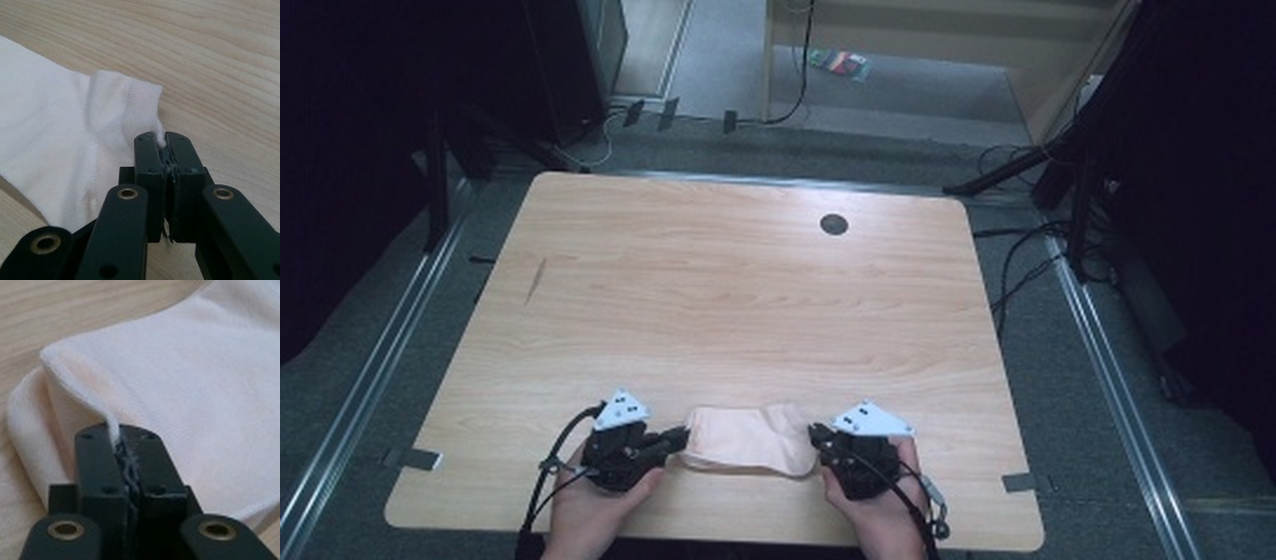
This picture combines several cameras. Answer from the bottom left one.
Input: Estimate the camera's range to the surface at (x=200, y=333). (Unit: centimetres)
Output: I'd say 17.7 centimetres.
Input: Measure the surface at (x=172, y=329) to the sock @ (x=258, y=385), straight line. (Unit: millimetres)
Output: Somewhere around 39 millimetres.
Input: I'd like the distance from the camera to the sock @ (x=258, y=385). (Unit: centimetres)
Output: About 17.4 centimetres.
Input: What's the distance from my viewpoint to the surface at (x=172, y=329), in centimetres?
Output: Depth: 17.2 centimetres.
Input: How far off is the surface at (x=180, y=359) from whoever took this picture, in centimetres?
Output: Around 16.4 centimetres.
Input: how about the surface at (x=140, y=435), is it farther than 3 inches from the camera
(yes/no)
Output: yes
